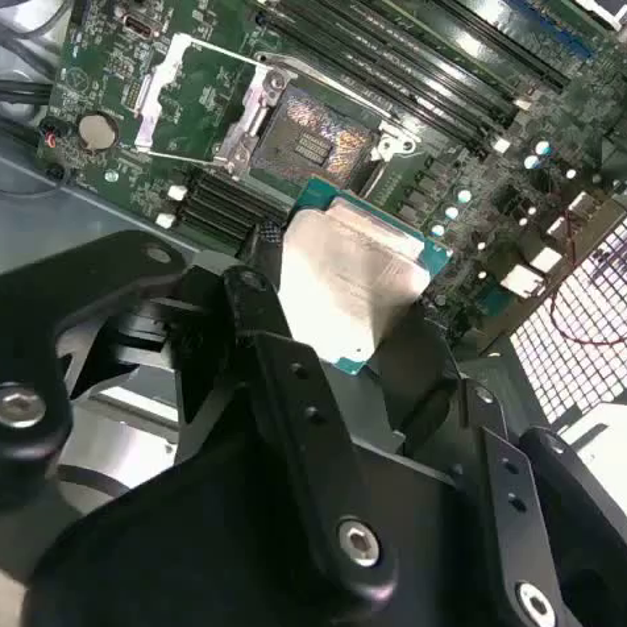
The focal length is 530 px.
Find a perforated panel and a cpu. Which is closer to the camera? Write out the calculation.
Perforated panel: at (626, 303), depth: about 26.0 cm
Cpu: at (348, 282), depth: about 14.6 cm
Comparison: 14.6 < 26.0
Answer: cpu
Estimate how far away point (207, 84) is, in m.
0.285
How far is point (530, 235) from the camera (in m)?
0.323
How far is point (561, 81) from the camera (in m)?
0.270
